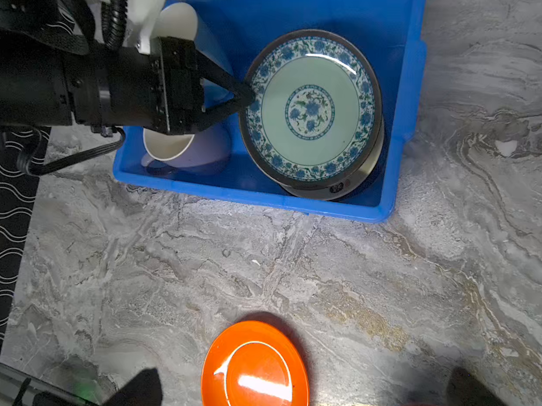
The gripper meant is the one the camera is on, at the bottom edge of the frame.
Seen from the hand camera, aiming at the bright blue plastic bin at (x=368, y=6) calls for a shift up.
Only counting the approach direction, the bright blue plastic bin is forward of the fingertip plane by 13 inches.
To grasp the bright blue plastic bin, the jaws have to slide right.
